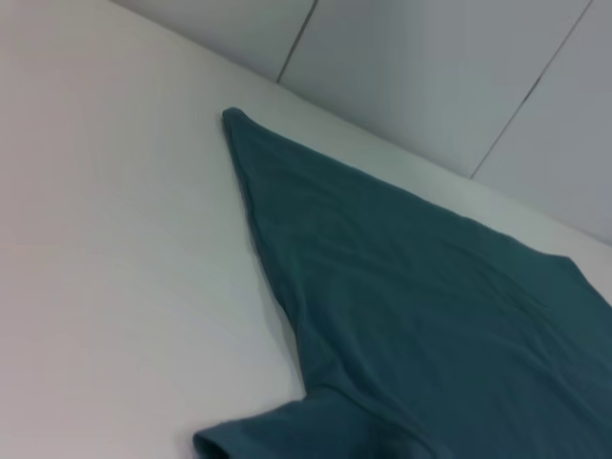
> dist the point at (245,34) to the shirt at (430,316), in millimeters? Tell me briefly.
Around 602 millimeters.
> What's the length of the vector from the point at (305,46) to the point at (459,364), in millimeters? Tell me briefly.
About 642 millimeters.
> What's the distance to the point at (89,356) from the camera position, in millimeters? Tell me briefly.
It's roughly 249 millimeters from the lens.
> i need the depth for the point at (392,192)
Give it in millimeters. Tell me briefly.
Roughly 717 millimeters from the viewpoint.
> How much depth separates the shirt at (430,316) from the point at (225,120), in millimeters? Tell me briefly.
Depth difference is 174 millimeters.
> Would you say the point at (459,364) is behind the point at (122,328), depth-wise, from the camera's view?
Yes
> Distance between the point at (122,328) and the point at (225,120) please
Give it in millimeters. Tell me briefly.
I'd say 396 millimeters.
